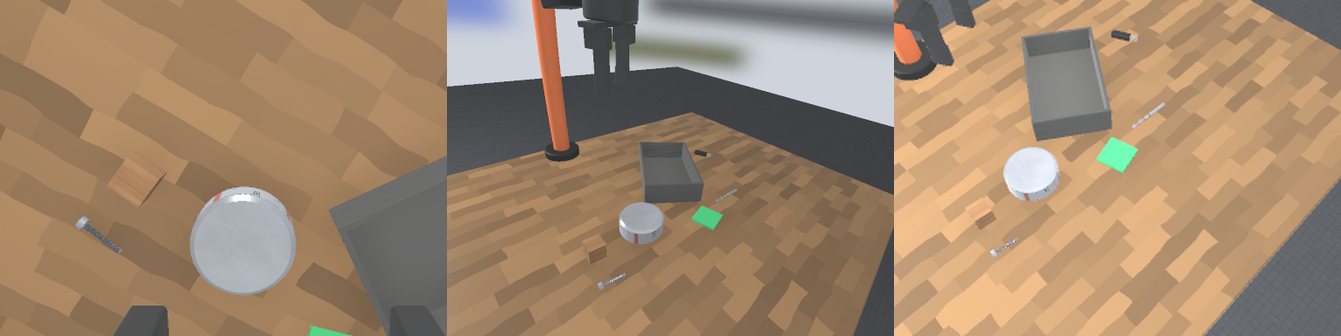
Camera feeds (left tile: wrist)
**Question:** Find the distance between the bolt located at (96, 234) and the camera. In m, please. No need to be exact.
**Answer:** It's roughly 0.38 meters from the lens.

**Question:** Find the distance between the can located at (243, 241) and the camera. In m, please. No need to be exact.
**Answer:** It's roughly 0.34 meters from the lens.

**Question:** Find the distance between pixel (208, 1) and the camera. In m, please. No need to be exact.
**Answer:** It's roughly 0.34 meters from the lens.

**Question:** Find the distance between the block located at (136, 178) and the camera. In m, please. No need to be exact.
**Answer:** It's roughly 0.34 meters from the lens.

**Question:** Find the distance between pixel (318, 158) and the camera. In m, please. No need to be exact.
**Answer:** It's roughly 0.36 meters from the lens.

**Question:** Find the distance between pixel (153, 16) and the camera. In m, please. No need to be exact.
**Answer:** It's roughly 0.35 meters from the lens.

